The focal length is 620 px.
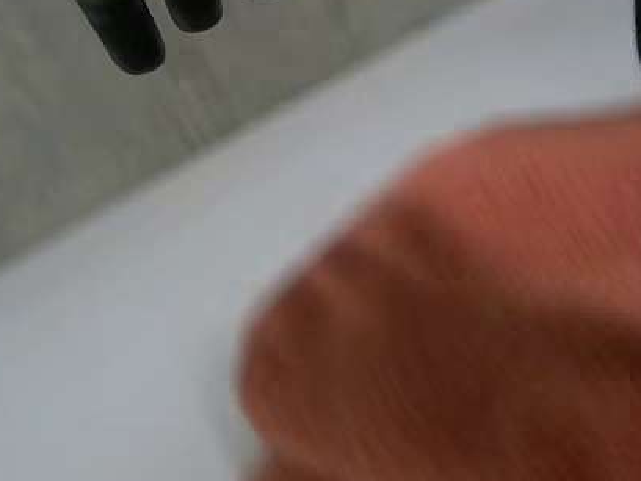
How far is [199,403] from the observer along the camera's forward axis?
27.7 cm

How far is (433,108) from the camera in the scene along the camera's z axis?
0.461 metres

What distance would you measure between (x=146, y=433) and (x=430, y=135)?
257mm

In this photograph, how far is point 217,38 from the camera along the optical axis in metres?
0.648

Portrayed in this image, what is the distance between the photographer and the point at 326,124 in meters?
0.550

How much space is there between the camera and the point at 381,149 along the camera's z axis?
433mm

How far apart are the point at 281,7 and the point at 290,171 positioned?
273 mm

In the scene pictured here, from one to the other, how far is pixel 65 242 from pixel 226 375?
381 mm

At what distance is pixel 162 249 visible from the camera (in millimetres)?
458

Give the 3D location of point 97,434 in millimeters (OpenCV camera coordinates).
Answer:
(-100, 87, 292)

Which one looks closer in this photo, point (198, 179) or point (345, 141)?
point (345, 141)

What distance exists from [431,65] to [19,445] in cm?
44.4

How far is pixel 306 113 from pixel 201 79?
12.2cm

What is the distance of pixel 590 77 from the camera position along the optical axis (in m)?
0.382

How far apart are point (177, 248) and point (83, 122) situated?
251 millimetres

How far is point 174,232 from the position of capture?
18.77 inches

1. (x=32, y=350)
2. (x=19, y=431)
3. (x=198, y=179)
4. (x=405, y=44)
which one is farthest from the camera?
(x=405, y=44)

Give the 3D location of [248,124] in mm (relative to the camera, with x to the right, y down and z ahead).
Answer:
(-79, -129, 686)

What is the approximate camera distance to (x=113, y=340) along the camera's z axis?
36.5 cm

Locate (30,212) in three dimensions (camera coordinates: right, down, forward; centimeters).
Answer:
(-28.1, -2.8, 62.7)

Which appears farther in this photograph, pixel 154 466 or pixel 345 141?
pixel 345 141

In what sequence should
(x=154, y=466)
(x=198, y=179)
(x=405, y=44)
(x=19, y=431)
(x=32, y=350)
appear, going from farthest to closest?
(x=405, y=44)
(x=198, y=179)
(x=32, y=350)
(x=19, y=431)
(x=154, y=466)

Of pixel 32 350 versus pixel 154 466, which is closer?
pixel 154 466
